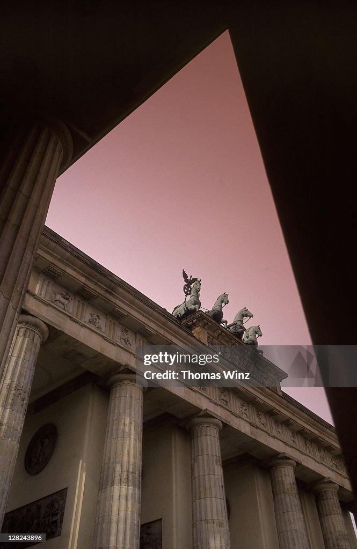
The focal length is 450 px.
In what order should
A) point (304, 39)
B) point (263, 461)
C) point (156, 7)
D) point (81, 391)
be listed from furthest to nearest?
point (263, 461) > point (81, 391) > point (156, 7) > point (304, 39)

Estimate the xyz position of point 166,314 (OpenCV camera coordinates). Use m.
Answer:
(-0.48, 1.65, 18.47)

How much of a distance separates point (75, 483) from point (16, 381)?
15.4 ft

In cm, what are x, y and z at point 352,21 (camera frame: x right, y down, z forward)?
(133, -194, 346)

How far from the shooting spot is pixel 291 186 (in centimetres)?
397

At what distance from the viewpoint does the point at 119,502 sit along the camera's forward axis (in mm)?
13445

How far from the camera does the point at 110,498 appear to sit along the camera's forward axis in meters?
13.5

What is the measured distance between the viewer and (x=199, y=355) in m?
19.7

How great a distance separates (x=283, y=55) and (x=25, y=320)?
1171 cm

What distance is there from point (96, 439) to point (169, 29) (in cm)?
1414

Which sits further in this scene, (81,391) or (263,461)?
(263,461)

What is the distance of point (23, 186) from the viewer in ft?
17.4

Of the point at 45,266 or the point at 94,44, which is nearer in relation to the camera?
the point at 94,44

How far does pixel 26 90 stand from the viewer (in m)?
5.75

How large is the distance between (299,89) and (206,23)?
7.57 feet

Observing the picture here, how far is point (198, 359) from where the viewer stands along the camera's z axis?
776 inches

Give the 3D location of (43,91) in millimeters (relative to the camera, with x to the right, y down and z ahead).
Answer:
(-1721, -2341, 5781)

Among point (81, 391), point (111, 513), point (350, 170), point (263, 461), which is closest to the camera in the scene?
point (350, 170)

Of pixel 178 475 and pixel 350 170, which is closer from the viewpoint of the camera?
pixel 350 170

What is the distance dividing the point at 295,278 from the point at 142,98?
12.7 feet

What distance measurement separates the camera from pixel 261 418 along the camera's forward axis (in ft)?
73.2

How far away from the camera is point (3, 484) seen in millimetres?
11055

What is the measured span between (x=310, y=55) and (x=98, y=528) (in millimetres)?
13559
